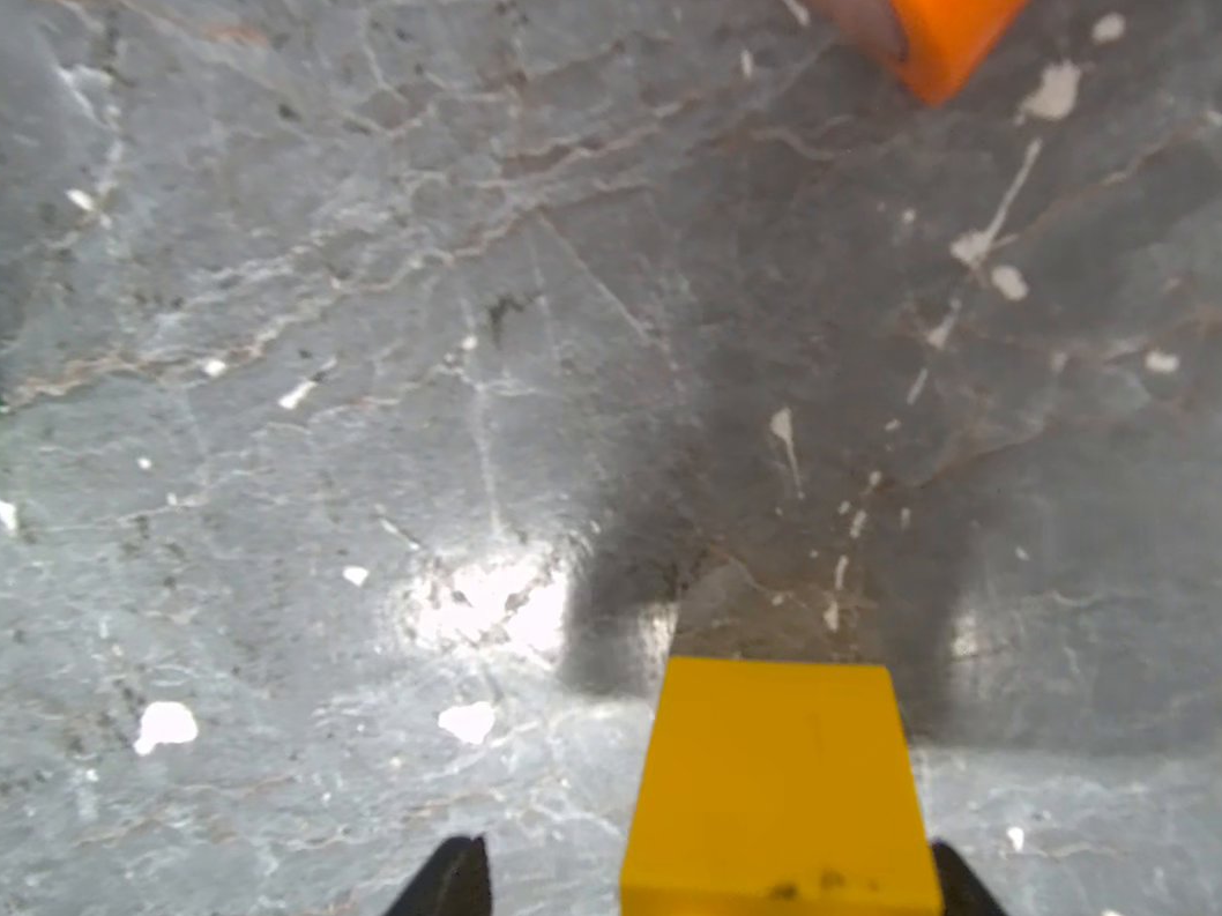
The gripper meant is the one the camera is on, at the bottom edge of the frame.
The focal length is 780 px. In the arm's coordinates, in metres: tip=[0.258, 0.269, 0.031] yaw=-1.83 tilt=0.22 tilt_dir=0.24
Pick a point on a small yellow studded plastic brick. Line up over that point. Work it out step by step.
Small yellow studded plastic brick: pixel (772, 819)
Spot straight below the gripper: (711, 878)
Offset right in the image ≈ 0.007 m
Offset up in the image ≈ 0.012 m
Image right, in the arm's axes = (cos(yaw), sin(yaw)) = (cos(-1.83), sin(-1.83)) = (-0.256, -0.967)
Image up, in the arm's axes = (-sin(yaw), cos(yaw)) = (0.967, -0.256)
Move = offset right × image right + offset up × image up = 0.007 × (-0.256, -0.967) + 0.012 × (0.967, -0.256) = (0.010, -0.010) m
New position = tip + move = (0.258, 0.269) + (0.010, -0.010) = (0.268, 0.259) m
Distance to move = √(0.010² + (-0.010)²) = 0.014 m
Lined up to begin with (within 0.02 m)? 0.014 < 0.02, so yes
